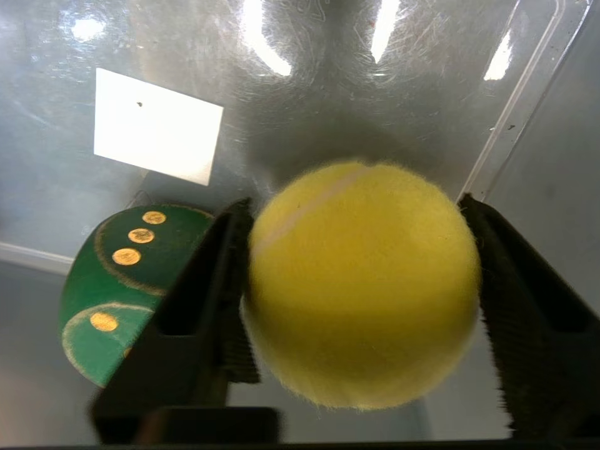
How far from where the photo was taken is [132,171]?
15.2 centimetres

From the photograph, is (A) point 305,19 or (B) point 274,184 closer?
(A) point 305,19

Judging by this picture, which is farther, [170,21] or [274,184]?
[274,184]

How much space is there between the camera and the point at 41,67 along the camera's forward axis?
134mm

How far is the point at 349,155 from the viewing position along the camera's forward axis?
145 millimetres

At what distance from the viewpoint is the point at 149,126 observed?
14.1 cm

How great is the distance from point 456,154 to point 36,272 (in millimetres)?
175

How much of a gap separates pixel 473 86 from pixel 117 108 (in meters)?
0.118

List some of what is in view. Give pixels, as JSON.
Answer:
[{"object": "tennis ball", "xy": [360, 281]}]

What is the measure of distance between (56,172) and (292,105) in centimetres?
9.3

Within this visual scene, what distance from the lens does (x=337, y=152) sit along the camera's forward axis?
5.68 inches

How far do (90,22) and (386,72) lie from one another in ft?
0.302

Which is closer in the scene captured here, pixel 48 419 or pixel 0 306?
pixel 48 419

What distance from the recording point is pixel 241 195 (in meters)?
0.155

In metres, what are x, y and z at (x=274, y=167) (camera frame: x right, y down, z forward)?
(-0.009, -0.021, 0.149)

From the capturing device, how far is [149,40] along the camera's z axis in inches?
4.98

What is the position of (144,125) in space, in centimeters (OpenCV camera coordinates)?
(-5.3, -3.4, 14.1)

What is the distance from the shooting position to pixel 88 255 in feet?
0.419
